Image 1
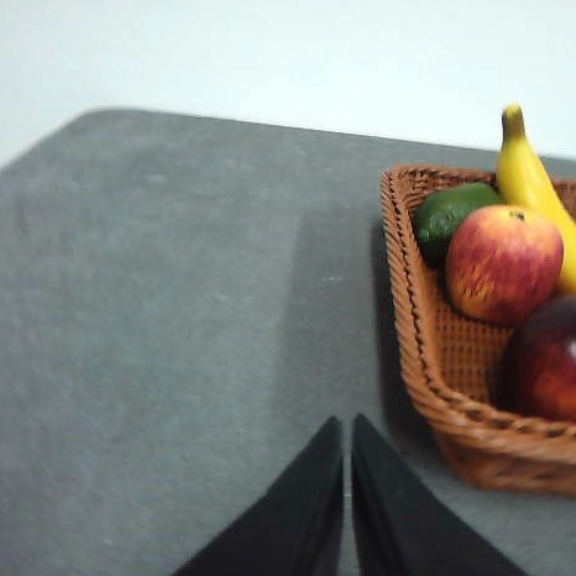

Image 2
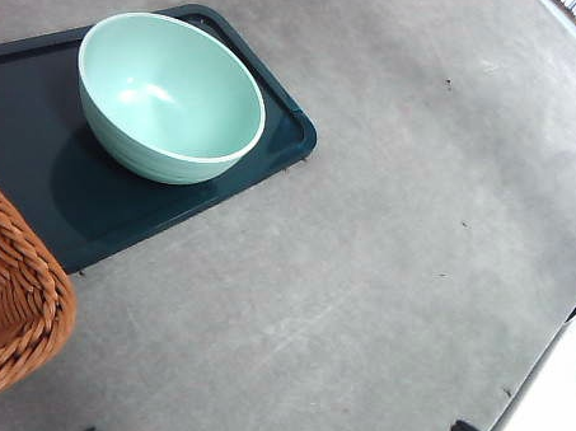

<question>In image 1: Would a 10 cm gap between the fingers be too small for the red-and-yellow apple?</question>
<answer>no</answer>
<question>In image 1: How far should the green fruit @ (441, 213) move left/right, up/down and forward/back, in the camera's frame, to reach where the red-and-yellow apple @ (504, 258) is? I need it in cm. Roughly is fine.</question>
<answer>3 cm to the right; 4 cm down; 6 cm back</answer>
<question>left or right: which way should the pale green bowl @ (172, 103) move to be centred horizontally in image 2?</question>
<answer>right</answer>
